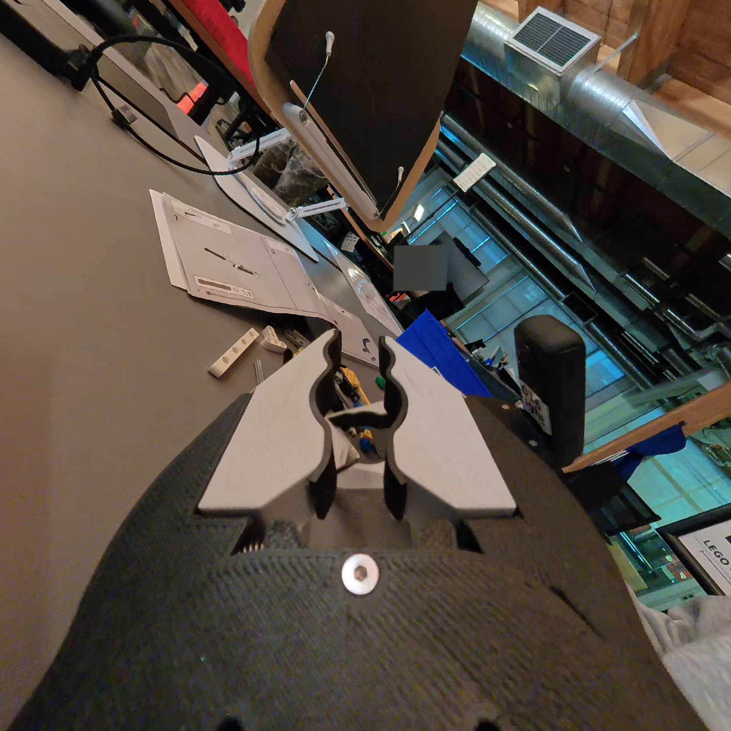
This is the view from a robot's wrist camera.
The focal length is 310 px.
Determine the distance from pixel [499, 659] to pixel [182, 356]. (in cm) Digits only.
19.4
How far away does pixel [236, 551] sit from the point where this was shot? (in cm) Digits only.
5.7
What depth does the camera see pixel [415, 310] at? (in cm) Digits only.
280.6
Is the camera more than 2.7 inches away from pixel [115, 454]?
yes
